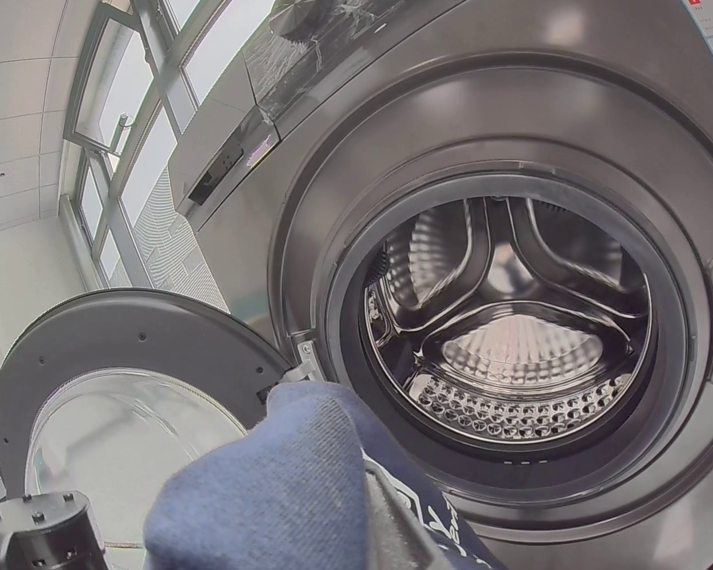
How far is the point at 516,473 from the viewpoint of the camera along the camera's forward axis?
0.265 metres

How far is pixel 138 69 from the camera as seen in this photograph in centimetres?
144.3

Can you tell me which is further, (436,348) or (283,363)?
(436,348)

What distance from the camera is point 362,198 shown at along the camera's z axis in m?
0.237

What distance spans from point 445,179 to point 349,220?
0.088 meters

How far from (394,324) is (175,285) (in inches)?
78.03

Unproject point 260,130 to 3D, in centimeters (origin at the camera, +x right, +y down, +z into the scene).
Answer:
(-8.6, -14.3, 24.6)

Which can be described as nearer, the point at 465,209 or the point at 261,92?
the point at 261,92

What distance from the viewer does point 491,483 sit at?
0.262 metres

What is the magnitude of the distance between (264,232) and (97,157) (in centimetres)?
316.4

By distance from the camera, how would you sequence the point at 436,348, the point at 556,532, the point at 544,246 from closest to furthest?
1. the point at 556,532
2. the point at 544,246
3. the point at 436,348

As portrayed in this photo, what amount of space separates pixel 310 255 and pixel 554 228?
0.361 meters

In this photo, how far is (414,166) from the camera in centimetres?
20.6

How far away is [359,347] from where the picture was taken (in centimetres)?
33.7

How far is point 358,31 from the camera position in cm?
17.3

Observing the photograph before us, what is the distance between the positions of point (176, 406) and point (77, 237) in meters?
4.121

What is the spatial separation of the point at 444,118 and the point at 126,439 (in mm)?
401

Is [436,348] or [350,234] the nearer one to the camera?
[350,234]

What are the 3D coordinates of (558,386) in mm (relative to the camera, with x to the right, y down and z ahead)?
(348, 169, 436)

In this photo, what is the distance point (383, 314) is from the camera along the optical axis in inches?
23.75

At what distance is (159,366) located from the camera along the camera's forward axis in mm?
257

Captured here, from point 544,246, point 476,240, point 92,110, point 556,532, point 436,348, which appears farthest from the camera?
point 92,110

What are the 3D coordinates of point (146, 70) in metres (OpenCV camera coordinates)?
(-1.312, -1.413, 1.392)
